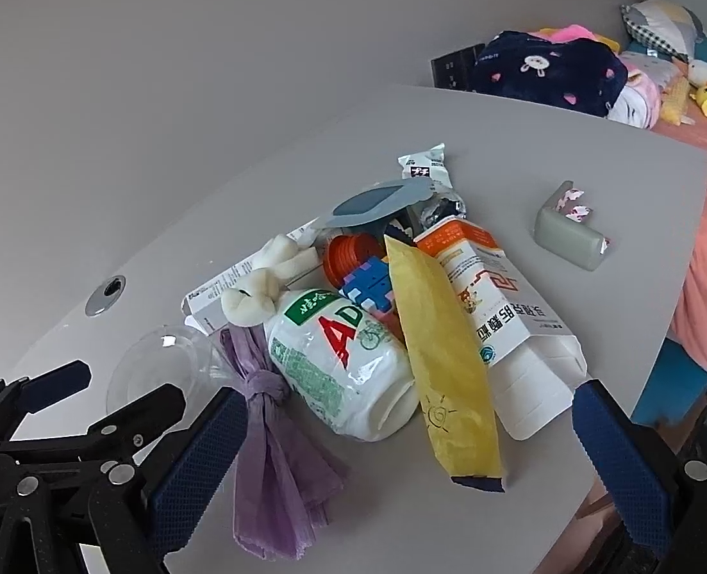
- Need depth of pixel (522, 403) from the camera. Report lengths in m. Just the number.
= 0.186
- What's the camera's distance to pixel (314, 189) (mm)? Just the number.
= 425
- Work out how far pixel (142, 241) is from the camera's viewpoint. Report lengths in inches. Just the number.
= 17.4
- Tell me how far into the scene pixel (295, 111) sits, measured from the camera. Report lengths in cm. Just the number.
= 50.7
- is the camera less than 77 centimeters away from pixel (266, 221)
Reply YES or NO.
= YES
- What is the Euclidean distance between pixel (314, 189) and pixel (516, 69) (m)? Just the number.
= 0.445
